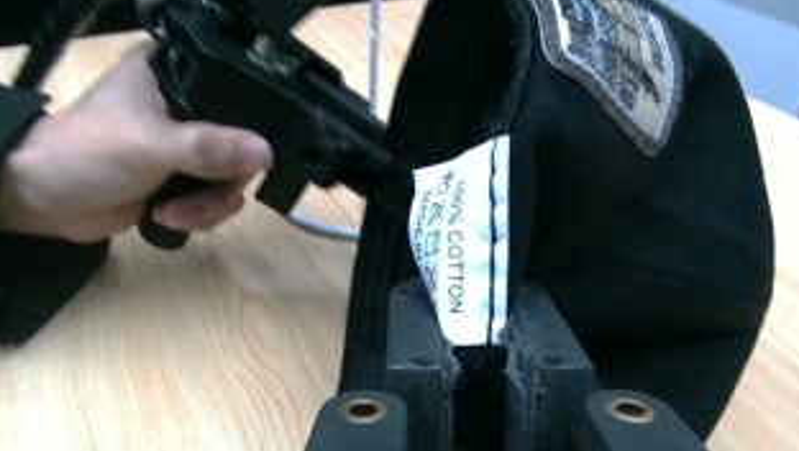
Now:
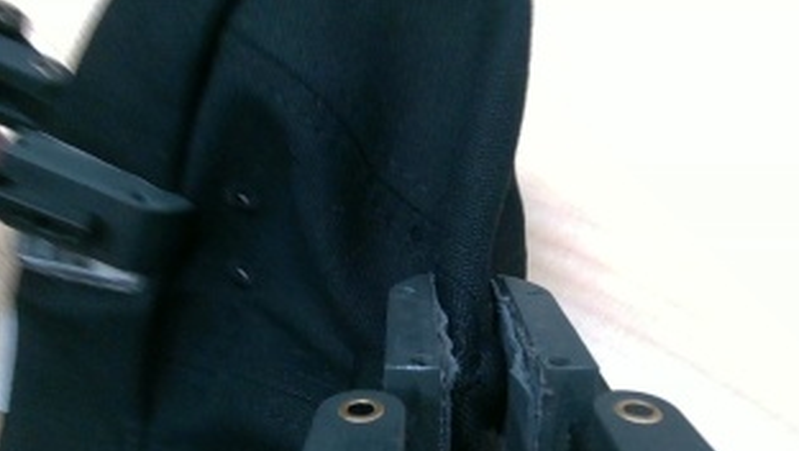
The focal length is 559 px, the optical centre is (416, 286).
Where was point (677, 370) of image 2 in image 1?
hidden
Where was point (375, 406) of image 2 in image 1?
on the gripper
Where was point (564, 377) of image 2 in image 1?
on the gripper
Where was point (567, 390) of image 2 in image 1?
on the gripper
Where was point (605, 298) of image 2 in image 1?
hidden
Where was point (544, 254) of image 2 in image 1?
hidden
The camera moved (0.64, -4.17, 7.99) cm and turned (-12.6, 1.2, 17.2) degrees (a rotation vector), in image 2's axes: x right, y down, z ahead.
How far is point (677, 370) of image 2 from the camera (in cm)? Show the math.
Same point in image 1: hidden, so can't triangulate
Depth ~ 15.5 cm
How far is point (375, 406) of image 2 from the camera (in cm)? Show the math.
Same point in image 1: it moves with the camera, so can't triangulate
Depth ~ 7.0 cm
